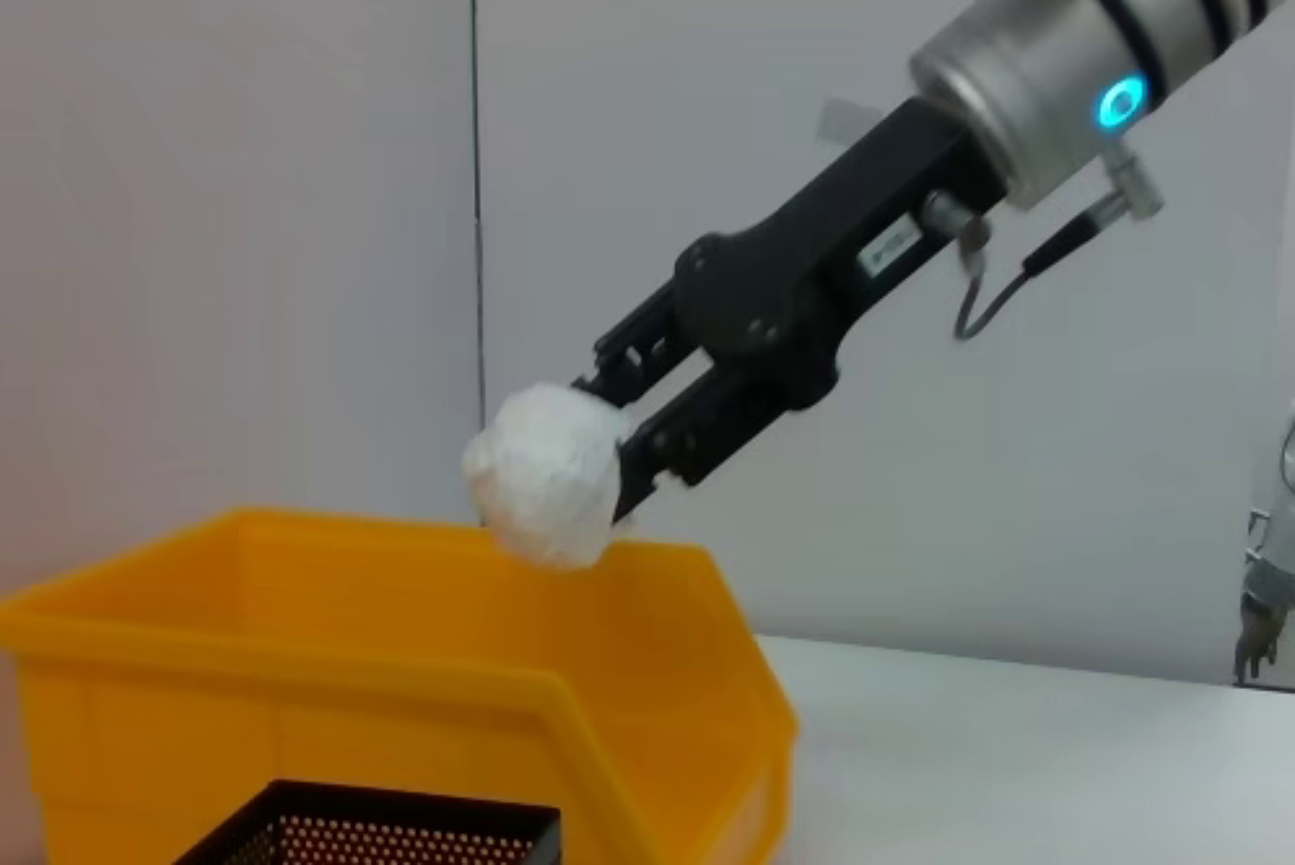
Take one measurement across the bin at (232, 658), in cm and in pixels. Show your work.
Actual span ≈ 23.6 cm
Edge pixels: (26, 739), (786, 807)
Span in the image = √((786 - 26)² + (807 - 739)²) = 763 px
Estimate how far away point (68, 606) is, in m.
0.484
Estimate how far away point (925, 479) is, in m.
0.793
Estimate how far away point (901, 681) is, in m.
0.754
